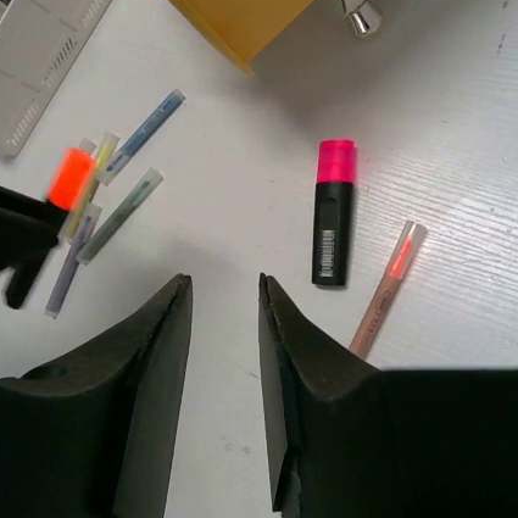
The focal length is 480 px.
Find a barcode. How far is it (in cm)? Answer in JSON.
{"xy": [327, 237], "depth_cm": 33.4}
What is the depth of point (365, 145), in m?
0.349
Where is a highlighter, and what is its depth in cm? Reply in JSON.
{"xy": [335, 179], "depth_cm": 33.7}
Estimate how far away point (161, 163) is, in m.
0.446
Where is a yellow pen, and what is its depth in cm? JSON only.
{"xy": [111, 140], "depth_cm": 48.5}
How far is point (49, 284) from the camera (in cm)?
48.8
